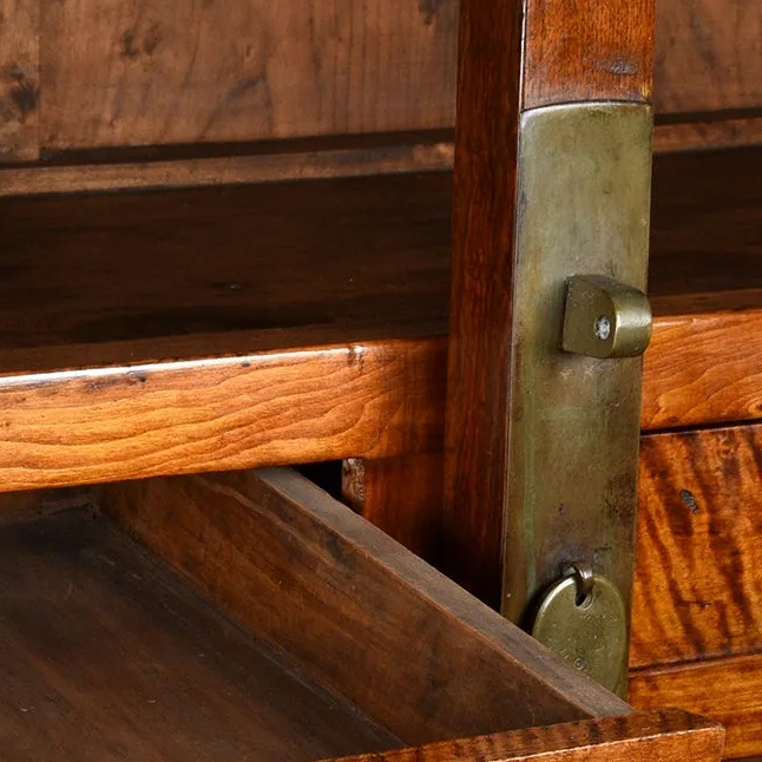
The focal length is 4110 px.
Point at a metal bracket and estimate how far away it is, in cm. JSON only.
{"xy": [582, 381], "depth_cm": 135.5}
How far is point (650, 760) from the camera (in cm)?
119.1
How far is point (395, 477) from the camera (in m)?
1.406
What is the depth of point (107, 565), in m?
1.439
